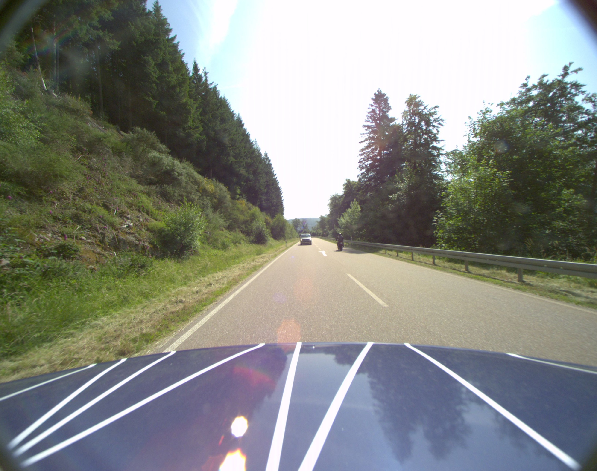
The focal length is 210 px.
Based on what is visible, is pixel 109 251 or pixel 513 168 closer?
pixel 109 251

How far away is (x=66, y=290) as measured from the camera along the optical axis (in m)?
5.41

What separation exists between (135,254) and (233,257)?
5361 mm

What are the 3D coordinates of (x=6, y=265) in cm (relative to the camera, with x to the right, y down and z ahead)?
(-703, 67, 503)

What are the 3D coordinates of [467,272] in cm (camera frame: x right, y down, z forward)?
(642, 132, 802)

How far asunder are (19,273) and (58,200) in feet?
18.5

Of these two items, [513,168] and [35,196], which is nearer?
[35,196]

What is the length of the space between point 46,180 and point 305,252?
16228 mm

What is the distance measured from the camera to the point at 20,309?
149 inches

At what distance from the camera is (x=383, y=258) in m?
14.1

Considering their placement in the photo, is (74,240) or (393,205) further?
(393,205)

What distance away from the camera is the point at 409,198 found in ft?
72.0

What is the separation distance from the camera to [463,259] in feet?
26.6

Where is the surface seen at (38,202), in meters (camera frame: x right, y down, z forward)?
(-9.96, -1.33, 7.99)

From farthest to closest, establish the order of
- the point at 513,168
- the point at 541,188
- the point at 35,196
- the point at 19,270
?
the point at 513,168, the point at 541,188, the point at 35,196, the point at 19,270

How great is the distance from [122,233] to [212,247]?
22.2 ft

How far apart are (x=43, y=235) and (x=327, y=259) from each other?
12.7 meters

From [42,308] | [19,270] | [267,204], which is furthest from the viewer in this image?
[267,204]

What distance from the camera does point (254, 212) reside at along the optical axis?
33.8m

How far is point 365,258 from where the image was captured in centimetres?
1414

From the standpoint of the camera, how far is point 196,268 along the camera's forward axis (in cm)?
913

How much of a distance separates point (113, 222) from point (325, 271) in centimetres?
988

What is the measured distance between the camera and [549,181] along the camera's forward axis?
13.0 meters
